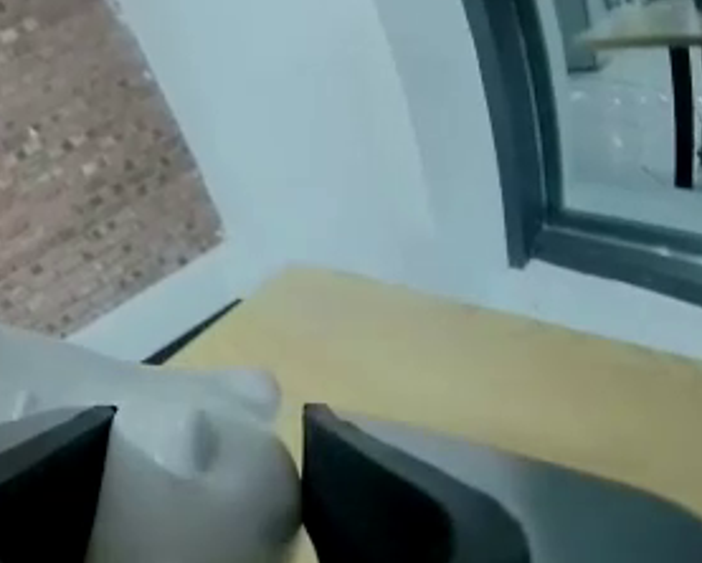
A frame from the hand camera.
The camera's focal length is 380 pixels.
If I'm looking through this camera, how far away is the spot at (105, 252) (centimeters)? Maybe 132cm.
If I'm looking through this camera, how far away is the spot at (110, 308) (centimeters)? Maybe 139cm.
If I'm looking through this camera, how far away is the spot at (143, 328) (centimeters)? Maybe 147cm.
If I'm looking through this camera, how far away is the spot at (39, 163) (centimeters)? Maybe 103cm.
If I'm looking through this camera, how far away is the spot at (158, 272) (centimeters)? Maybe 150cm.
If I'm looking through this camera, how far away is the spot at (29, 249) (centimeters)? Maybe 110cm.
